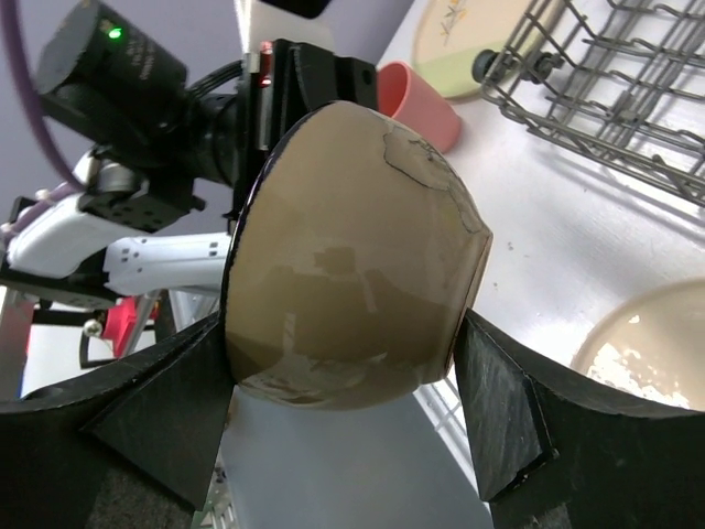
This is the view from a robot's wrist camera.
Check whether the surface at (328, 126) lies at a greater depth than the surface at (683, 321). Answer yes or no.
No
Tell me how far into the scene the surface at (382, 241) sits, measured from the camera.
113 mm
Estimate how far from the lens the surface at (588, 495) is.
61 mm
